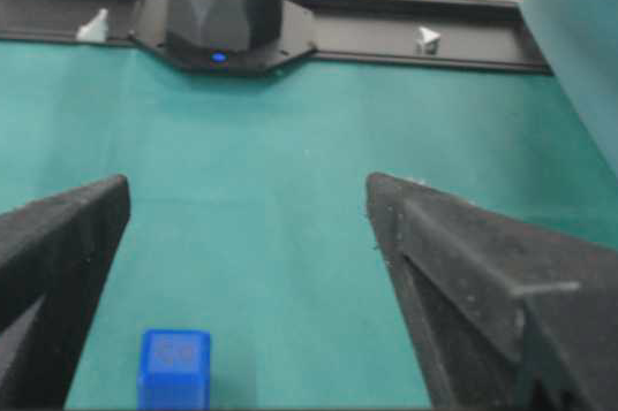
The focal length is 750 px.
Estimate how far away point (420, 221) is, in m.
0.128
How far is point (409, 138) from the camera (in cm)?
68.6
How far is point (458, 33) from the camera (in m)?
0.853
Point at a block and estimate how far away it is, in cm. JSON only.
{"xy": [175, 368], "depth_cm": 38.7}
